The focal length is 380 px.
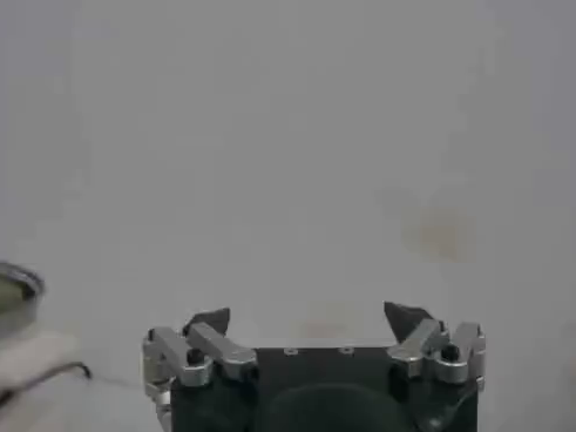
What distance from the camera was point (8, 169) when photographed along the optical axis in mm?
628

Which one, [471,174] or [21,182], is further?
[21,182]

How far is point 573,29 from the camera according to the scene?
503 mm

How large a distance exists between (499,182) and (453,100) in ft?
0.430

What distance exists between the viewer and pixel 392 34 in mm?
536

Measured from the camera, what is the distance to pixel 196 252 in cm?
59.1

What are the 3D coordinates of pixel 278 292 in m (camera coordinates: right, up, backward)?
(-0.014, -0.116, -0.575)

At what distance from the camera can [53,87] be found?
24.26 inches

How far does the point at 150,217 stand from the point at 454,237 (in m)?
0.456

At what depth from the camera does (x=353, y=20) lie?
54.1 cm

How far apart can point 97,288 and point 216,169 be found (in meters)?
0.273

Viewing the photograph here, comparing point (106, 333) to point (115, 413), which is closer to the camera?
point (115, 413)

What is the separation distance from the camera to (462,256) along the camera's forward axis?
539mm

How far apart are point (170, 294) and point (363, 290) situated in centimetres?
29.6

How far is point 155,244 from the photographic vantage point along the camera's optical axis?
23.61 inches

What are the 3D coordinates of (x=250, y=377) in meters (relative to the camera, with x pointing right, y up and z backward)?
(-0.012, -0.052, -0.123)

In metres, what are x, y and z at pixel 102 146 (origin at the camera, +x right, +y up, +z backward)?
(-0.294, 0.110, -0.608)

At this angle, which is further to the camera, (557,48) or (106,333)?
(106,333)

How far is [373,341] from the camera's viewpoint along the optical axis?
22.02 inches

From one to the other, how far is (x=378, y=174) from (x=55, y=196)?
1.682 ft

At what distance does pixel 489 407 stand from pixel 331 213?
0.364 metres
